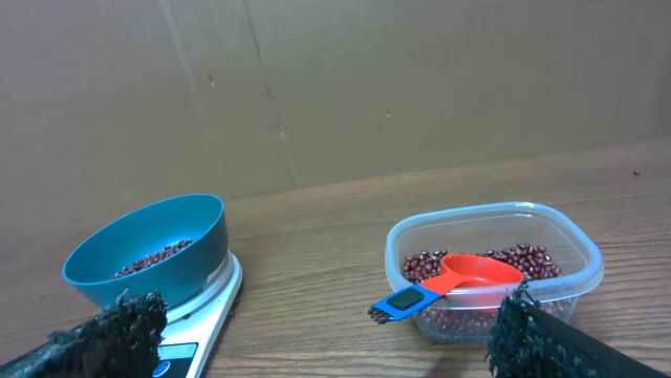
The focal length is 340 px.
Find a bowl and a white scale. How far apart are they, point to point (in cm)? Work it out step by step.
Bowl: at (185, 216), depth ≈ 44.5 cm
White scale: at (196, 319), depth ≈ 34.8 cm
Offset across the image ≈ 11.1 cm
Depth offset = 44.5 - 34.8 = 9.7 cm
Total distance = √(offset across the image² + depth offset²) = √(11.1² + 9.7²) = 14.7 cm
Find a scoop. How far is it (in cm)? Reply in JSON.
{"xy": [472, 271], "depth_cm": 28.2}
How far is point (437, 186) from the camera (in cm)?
54.7
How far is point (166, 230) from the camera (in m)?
0.446
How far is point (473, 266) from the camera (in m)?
0.286
